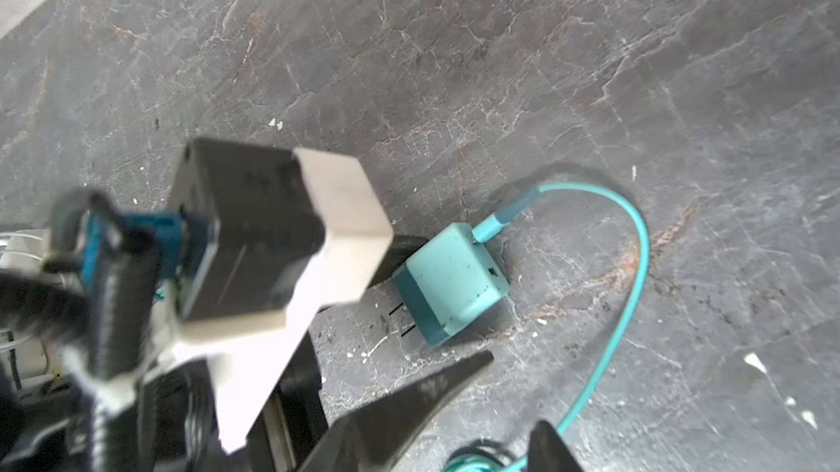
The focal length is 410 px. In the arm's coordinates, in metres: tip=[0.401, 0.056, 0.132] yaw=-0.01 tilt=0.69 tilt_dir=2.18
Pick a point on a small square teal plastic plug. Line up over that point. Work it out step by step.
Small square teal plastic plug: pixel (449, 279)
Where the gripper would land: (542, 328)
Error right in the picture ≈ -0.040 m
Error up in the picture ≈ 0.023 m
Picture right, in the arm's axes = (cos(yaw), sin(yaw)) = (cos(-0.01), sin(-0.01)) = (1.000, -0.010)
Picture up, in the arm's axes = (-sin(yaw), cos(yaw)) = (0.010, 1.000)
Move = error right × picture right + error up × picture up = -0.040 × (1.000, -0.010) + 0.023 × (0.010, 1.000) = (-0.040, 0.023) m
New position = tip + move = (0.401, 0.056) + (-0.040, 0.023) = (0.361, 0.079) m
Distance to move = √((-0.040)² + 0.023²) = 0.046 m
Already lined up (within 0.02 m)? 0.046 ≥ 0.02, so no
